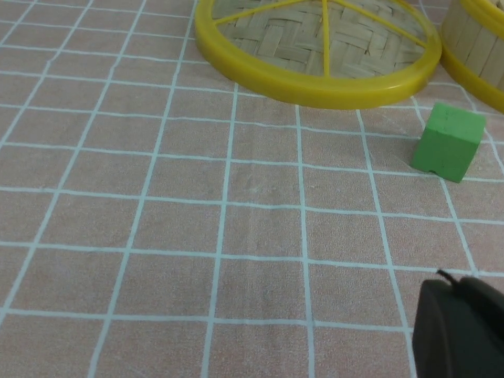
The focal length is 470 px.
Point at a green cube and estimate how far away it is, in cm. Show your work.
Position in the image: (448, 142)
Opposite edges: (436, 174), (462, 109)
Span in pixels = sqrt((462 - 436)^2 + (174 - 109)^2) = 70 px
True span: about 4.7 cm
Distance = focal length * true span / span in pixels = 470 * 4.7 / 70 = 31.6 cm
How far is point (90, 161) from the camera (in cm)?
30.0
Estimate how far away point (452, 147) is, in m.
0.307
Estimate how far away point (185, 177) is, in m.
0.299
